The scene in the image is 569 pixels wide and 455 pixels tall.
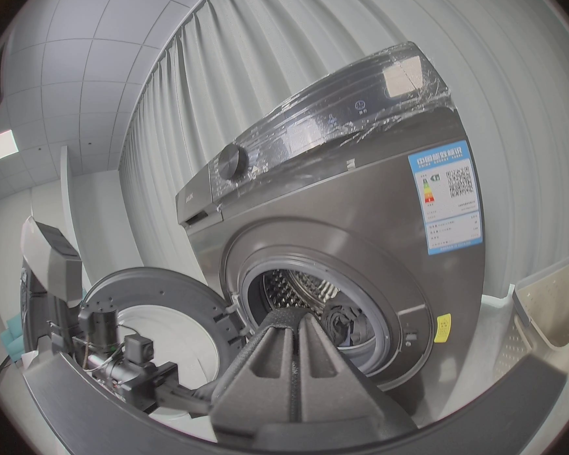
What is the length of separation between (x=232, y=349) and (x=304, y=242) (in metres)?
0.37

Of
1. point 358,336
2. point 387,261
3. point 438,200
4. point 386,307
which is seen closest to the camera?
point 438,200

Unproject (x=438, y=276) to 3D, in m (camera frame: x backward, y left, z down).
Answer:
(-0.151, -0.181, 0.060)

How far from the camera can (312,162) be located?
0.637 ft

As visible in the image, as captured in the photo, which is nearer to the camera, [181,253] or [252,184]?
[252,184]

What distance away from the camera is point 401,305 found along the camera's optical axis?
0.19m

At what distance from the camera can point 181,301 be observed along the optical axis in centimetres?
34.3

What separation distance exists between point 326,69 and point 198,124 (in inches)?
36.40

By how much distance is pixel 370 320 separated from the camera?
0.720ft

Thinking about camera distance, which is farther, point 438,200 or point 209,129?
point 209,129

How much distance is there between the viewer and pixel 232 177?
0.25 metres

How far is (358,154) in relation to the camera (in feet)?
0.54

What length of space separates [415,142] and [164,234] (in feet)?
7.49

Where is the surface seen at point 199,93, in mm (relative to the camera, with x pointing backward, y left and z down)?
(-959, 641, -980)

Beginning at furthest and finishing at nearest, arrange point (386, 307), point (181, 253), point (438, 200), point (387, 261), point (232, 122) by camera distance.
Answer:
point (181, 253), point (232, 122), point (386, 307), point (387, 261), point (438, 200)

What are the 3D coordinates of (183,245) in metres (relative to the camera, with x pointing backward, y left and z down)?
(-1.533, 1.002, 0.178)

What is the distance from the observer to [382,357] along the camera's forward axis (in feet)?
0.74

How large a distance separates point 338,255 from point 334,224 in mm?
49

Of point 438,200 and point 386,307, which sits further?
point 386,307

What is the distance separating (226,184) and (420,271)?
0.32 meters

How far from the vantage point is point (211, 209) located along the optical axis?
33.1 cm

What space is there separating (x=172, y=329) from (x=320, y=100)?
0.52 metres

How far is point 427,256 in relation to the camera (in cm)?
15.4
